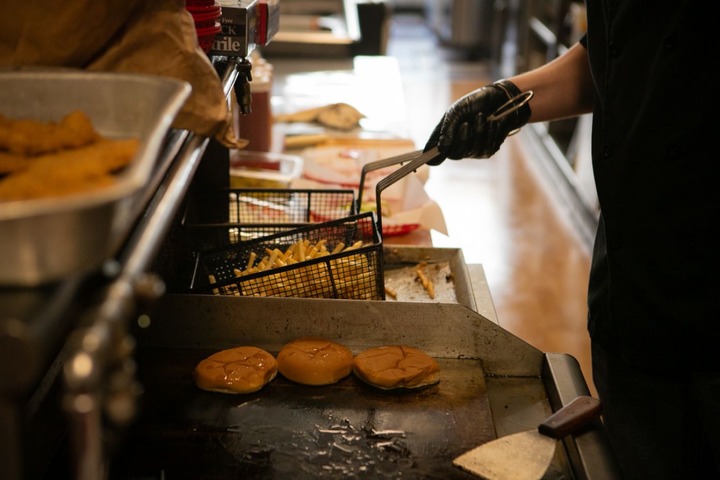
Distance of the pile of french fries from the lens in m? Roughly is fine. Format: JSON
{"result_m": 1.3}

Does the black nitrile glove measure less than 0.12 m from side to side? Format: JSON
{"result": true}

